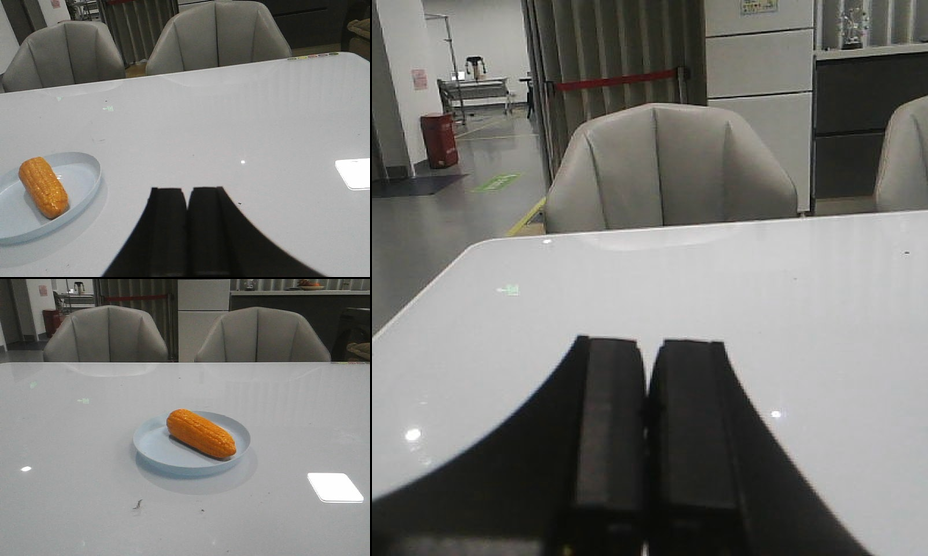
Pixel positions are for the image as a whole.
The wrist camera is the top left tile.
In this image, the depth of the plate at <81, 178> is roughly 45.4 centimetres.
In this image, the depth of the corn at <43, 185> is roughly 38.3 centimetres.
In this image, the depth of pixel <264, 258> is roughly 7.3 centimetres.
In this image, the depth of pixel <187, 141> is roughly 50.3 centimetres.
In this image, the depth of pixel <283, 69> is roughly 75.5 centimetres.
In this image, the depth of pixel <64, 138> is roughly 59.2 centimetres.
